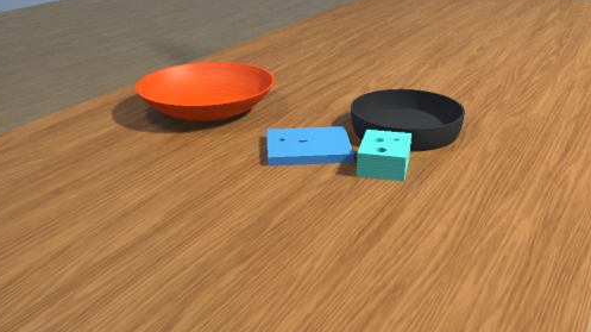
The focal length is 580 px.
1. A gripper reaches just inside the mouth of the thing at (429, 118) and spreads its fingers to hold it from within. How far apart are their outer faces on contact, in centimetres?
12.9
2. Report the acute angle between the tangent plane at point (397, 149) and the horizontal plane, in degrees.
0
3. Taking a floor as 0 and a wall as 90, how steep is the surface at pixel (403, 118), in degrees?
0
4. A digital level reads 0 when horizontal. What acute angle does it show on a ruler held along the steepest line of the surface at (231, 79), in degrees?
43
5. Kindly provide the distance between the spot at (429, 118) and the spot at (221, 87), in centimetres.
29.3
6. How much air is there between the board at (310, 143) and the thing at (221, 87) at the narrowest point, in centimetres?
4.6
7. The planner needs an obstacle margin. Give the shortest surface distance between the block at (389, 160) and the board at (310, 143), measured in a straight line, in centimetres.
0.8
